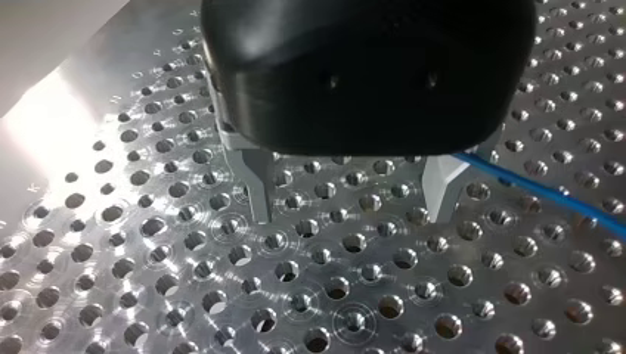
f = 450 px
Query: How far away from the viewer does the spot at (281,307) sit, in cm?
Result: The depth is 16.1 centimeters.
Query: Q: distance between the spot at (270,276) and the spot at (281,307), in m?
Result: 0.013 meters or so.
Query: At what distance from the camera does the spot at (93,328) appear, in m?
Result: The spot at (93,328) sits about 0.161 meters away.
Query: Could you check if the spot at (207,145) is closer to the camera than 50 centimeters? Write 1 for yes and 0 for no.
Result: 1
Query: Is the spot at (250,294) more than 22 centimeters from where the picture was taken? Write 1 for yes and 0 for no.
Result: 0
